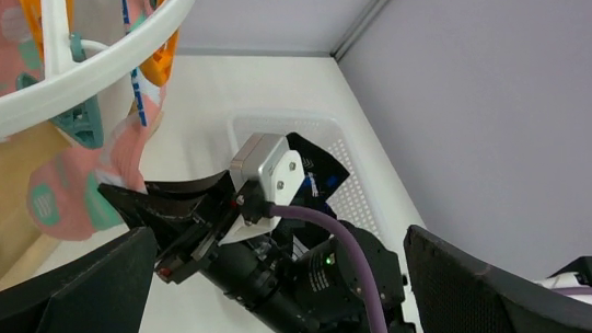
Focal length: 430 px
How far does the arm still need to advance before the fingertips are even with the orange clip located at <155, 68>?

5.0 in.

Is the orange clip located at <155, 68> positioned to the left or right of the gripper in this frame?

Left.

